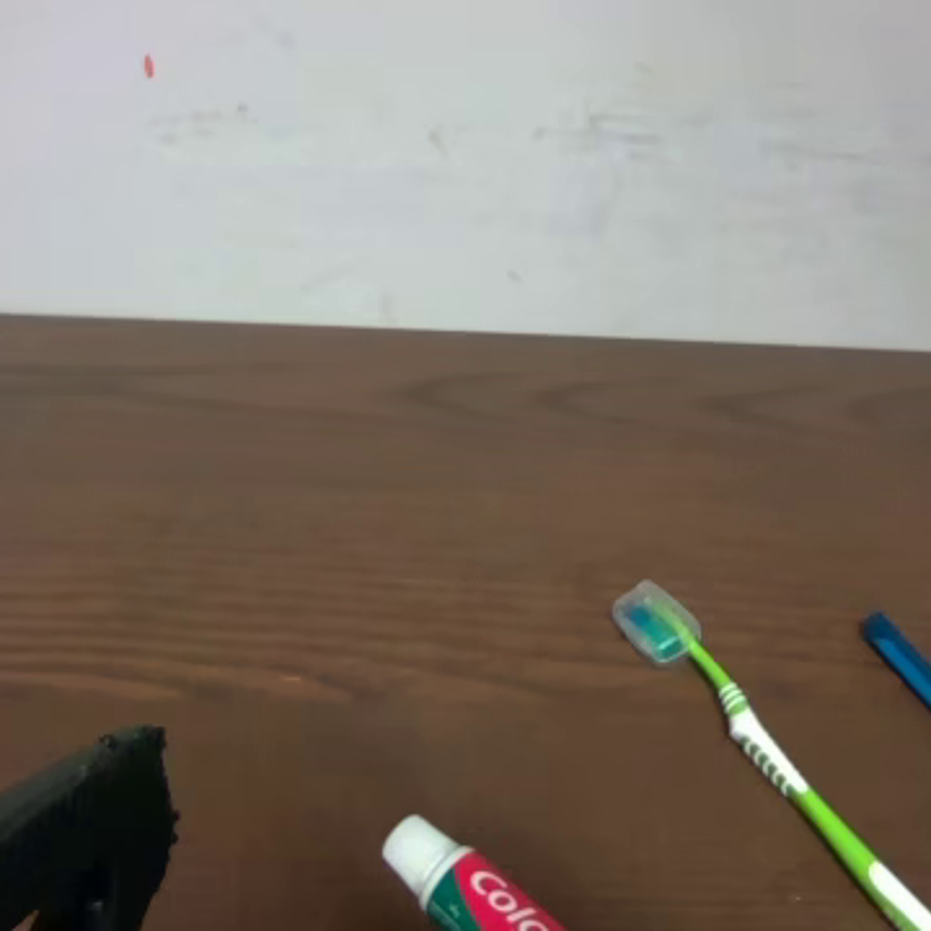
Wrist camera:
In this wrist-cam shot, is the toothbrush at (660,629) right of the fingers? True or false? true
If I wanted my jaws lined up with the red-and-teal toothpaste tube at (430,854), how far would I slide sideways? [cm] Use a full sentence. The lateral shift required before the jaws line up with the red-and-teal toothpaste tube at (430,854) is 3.5 centimeters left.
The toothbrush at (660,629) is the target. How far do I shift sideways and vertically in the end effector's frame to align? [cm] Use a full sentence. In gripper coordinates, pointing the fingers straight at the toothbrush at (660,629) calls for a shift of 4.4 centimeters right and 14.0 centimeters down.
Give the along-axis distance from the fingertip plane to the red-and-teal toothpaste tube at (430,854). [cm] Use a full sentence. The along-axis distance from the fingertips to the red-and-teal toothpaste tube at (430,854) works out to 9.8 centimeters.
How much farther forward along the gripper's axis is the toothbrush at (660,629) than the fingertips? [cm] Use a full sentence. Along where the gripper points, the separation between its tips and the toothbrush at (660,629) is 21.1 centimeters.
